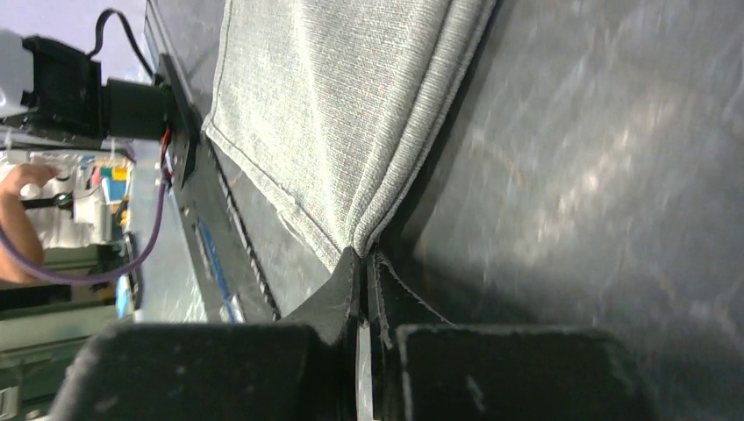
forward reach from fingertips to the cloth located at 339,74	6.9cm.
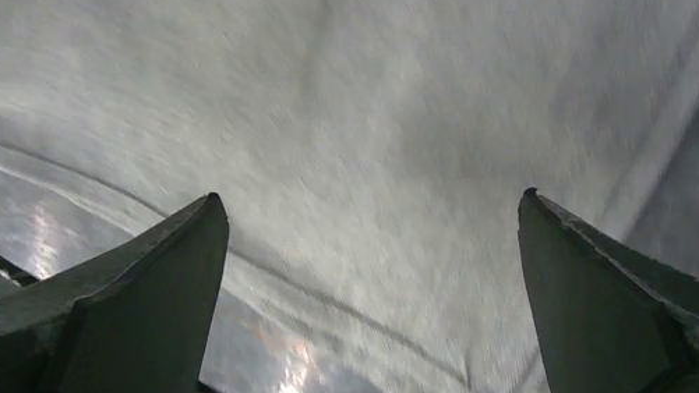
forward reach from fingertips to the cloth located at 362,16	6.3cm.
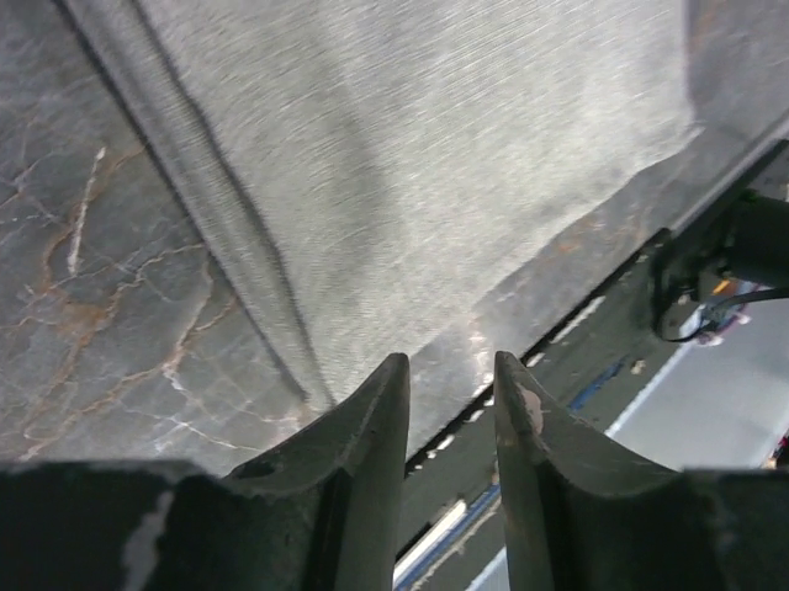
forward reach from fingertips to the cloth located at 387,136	7.9cm.
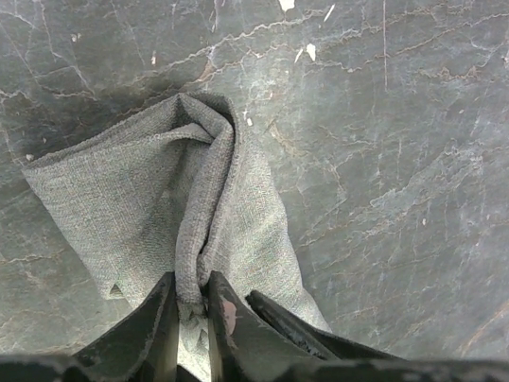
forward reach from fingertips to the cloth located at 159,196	3.4cm.
